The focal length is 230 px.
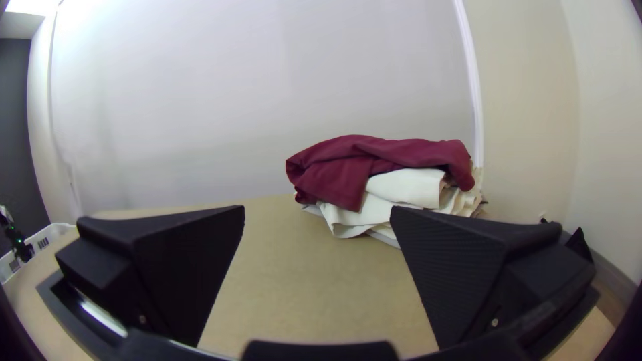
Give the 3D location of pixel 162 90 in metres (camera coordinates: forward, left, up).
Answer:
(0.579, 0.504, 0.199)

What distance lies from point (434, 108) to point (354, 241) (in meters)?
0.496

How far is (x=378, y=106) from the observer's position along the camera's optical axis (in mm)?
619

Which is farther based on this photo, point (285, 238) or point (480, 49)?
point (480, 49)

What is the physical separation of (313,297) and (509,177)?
27.59 inches

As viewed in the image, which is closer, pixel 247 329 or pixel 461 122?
pixel 247 329

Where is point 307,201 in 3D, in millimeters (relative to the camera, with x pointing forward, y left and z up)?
(376, 24, -80)

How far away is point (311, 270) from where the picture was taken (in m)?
0.275

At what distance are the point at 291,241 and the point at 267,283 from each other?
0.101m

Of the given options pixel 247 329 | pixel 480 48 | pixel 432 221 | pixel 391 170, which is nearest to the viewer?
pixel 432 221

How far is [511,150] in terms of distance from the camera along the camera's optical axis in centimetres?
53.7

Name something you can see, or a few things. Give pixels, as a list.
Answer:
- dark grey wall (20,121)

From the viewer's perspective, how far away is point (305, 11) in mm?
551

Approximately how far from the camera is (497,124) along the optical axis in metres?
0.571

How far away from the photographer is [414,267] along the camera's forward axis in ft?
0.263

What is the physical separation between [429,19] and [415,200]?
0.607m

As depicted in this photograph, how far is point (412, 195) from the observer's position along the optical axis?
0.833 feet

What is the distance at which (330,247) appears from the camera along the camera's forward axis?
0.319 m
